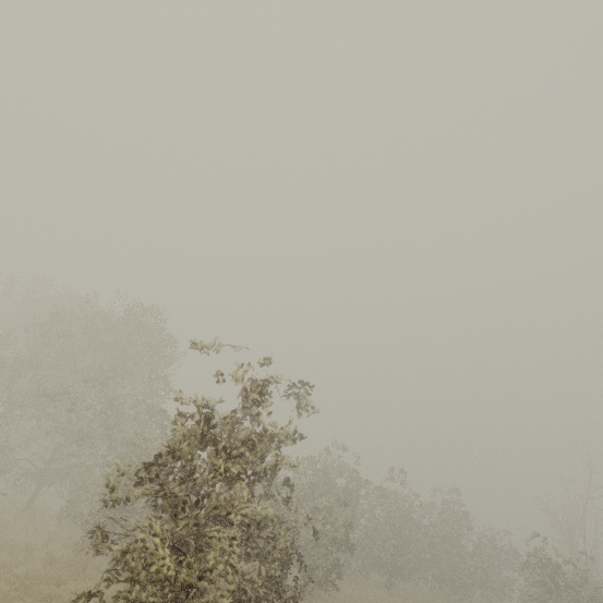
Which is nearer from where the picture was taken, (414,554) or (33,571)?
(33,571)

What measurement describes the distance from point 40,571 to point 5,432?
39.5 ft

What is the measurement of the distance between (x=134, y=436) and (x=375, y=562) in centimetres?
1648

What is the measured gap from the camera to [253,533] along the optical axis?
7.20 m

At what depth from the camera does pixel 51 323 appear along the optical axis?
17286mm

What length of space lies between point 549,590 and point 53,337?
28041 millimetres

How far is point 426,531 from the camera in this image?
2523 centimetres

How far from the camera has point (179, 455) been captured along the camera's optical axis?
184 inches

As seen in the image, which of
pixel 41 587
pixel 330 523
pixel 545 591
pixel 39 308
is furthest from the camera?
pixel 39 308

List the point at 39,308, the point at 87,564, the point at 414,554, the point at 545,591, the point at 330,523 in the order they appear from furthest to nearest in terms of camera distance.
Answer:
the point at 39,308, the point at 414,554, the point at 545,591, the point at 330,523, the point at 87,564

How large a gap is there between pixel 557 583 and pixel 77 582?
21.3 metres

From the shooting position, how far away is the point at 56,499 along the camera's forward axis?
2288 centimetres

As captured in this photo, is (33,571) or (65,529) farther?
(65,529)

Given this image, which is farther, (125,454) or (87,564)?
(125,454)

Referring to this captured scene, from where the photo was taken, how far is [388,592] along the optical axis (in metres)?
20.0

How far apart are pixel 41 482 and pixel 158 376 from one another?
25.3 feet

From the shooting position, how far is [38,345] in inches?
689

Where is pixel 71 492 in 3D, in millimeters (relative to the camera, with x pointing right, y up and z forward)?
(-12371, -10317, 17682)

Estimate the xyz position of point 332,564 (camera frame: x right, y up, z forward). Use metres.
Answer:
(1.28, -11.46, 14.65)

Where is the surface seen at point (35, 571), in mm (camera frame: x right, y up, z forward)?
(-7672, -7824, 9334)

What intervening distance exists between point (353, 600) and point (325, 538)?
146 inches

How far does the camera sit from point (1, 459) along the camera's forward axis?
647 inches

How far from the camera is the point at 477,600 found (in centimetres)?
2403
